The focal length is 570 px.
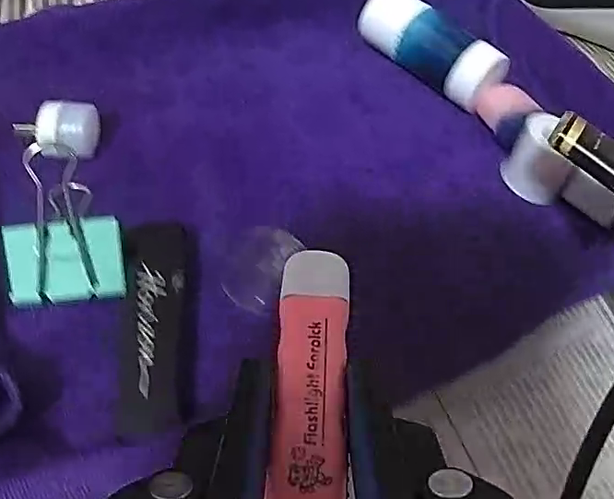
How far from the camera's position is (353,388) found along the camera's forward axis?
11.0 centimetres

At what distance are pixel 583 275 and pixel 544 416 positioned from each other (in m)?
0.071

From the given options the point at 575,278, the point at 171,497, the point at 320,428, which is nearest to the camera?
the point at 171,497

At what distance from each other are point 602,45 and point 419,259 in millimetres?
282

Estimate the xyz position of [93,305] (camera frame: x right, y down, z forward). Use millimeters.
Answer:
(-74, 20, 186)

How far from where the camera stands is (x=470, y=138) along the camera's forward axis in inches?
10.54

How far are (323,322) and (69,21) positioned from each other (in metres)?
0.198

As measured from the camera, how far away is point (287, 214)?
22.2cm

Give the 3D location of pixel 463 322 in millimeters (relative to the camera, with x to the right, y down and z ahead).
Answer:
(59, 28, 207)

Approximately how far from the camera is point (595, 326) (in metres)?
0.219

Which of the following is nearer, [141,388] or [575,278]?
[141,388]

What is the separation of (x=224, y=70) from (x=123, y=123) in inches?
2.36

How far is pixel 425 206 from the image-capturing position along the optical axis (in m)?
0.237

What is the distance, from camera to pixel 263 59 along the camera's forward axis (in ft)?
0.912

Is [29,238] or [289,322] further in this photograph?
[29,238]

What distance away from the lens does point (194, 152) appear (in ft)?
0.768

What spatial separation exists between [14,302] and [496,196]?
0.204 metres

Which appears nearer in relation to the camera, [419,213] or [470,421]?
[470,421]

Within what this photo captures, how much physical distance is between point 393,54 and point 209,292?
166mm

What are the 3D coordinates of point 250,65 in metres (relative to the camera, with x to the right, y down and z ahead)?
(-0.029, -0.092, 0.273)

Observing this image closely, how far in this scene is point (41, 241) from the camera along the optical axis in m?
0.176

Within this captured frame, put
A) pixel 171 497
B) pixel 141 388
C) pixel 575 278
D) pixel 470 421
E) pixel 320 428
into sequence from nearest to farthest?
pixel 171 497 → pixel 320 428 → pixel 141 388 → pixel 470 421 → pixel 575 278

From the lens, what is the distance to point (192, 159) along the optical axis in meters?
0.231
